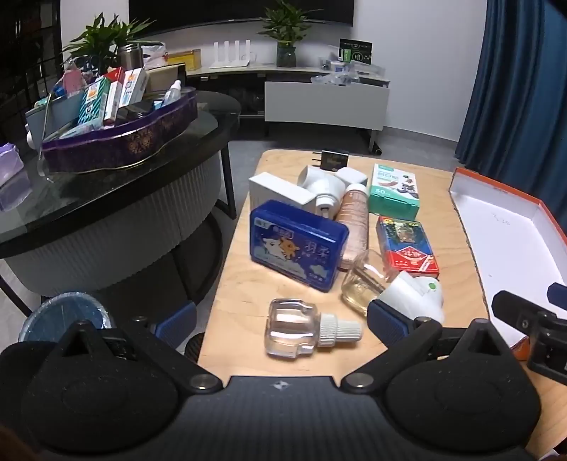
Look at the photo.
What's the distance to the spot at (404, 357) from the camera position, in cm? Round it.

7 cm, roughly.

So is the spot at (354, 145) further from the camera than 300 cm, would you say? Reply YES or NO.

NO

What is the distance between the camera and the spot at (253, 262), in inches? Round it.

Estimated at 11 in.

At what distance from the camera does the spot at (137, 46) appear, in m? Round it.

About 0.44 m.

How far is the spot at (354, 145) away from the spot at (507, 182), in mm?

That's roughly 975 mm.

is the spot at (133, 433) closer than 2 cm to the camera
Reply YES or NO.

NO

